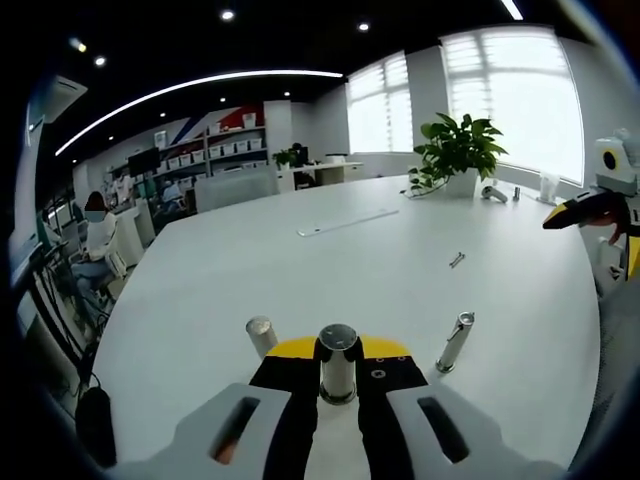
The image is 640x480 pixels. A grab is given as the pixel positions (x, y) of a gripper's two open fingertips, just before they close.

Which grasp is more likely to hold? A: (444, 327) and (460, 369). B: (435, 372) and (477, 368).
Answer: A

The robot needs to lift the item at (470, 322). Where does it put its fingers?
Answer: [[439, 332], [461, 361]]

